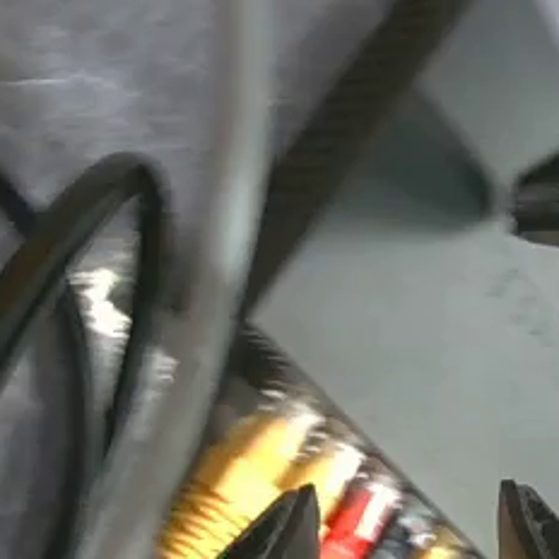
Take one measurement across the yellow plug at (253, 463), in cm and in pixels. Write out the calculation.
Actual size ~ 3.9 cm
Opposite edges: (157, 557), (309, 410)
Size in the image = sqrt((309 - 157)**2 + (557 - 410)**2) = 211 px
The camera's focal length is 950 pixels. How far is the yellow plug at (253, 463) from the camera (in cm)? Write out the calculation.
Distance from the camera = focal length * actual size / size in the image = 950 * 3.9 / 211 = 17.6 cm
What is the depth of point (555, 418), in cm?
22.9
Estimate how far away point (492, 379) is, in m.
0.208
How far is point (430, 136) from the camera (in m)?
0.183
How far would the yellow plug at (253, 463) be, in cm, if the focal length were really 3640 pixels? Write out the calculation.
Distance from the camera = focal length * actual size / size in the image = 3640 * 3.9 / 211 = 67.3 cm
